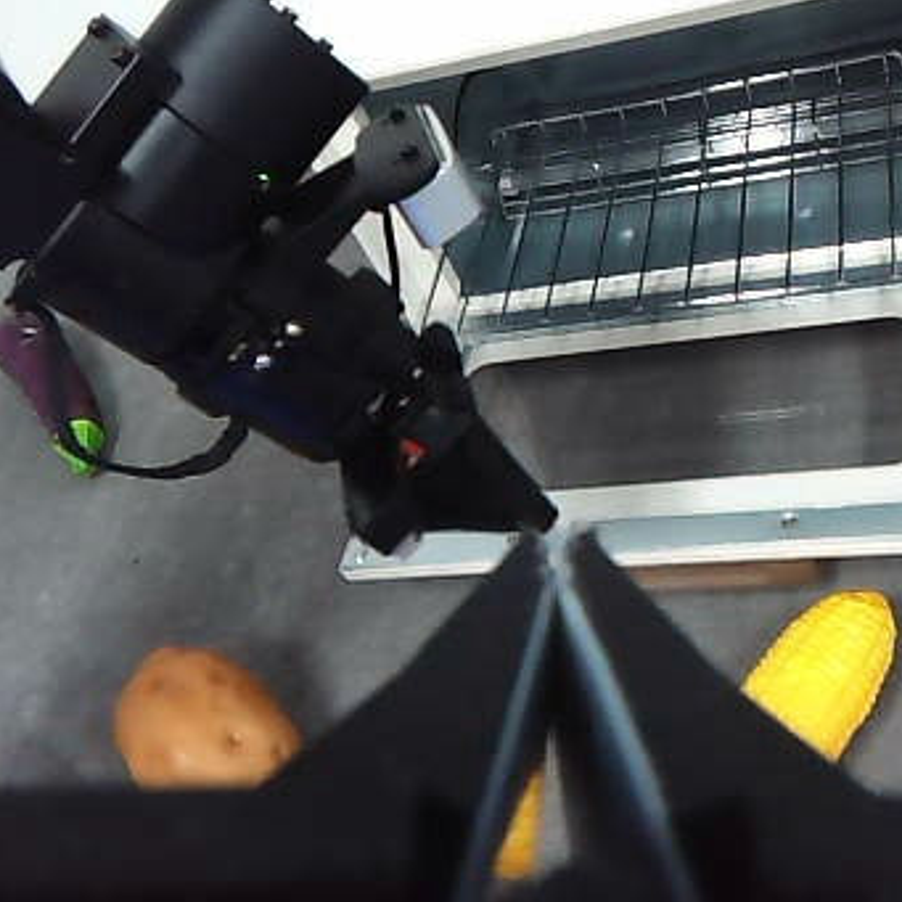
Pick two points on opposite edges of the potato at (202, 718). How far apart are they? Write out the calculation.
True span ~ 7.8 cm
Edge pixels: (112, 718), (289, 718)
Apparent span = 289 - 112 = 177 px
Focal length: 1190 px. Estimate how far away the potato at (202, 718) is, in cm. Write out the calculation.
Distance from the camera = focal length * true span / apparent span = 1190 * 7.8 / 177 = 52.4 cm
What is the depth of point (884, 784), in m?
0.440
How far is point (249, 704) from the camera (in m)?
0.507
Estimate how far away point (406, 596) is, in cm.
57.6
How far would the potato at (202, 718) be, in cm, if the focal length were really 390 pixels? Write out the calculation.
Distance from the camera = focal length * true span / apparent span = 390 * 7.8 / 177 = 17.2 cm
